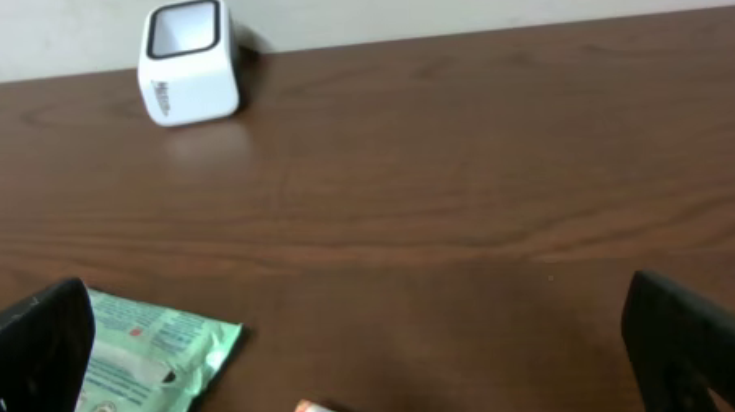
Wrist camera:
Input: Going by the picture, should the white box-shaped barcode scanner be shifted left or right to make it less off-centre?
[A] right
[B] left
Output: [A] right
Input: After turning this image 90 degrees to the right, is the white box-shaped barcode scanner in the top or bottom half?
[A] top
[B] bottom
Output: [A] top
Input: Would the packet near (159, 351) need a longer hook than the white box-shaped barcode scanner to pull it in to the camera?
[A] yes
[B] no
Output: [B] no
